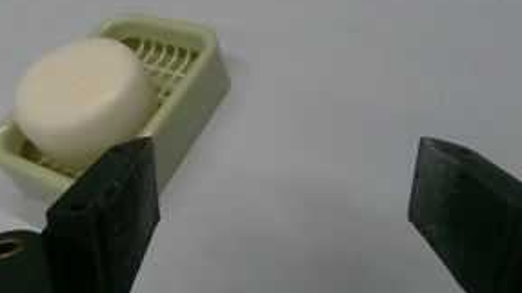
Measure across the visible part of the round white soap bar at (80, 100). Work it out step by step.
Real size ≈ 6.1 cm
Edges: (27, 136), (140, 62)
Size in the image = √((140 - 27)² + (136 - 62)²) = 135 px
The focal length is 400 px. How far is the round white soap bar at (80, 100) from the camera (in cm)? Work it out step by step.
Distance = focal length × real size / size in the image = 400 × 6.1 / 135 = 18.1 cm
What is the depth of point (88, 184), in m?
0.077
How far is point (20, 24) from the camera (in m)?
0.319
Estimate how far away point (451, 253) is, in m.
0.086
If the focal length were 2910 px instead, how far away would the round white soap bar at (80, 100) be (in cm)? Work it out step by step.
Distance = focal length × real size / size in the image = 2910 × 6.1 / 135 = 131.5 cm
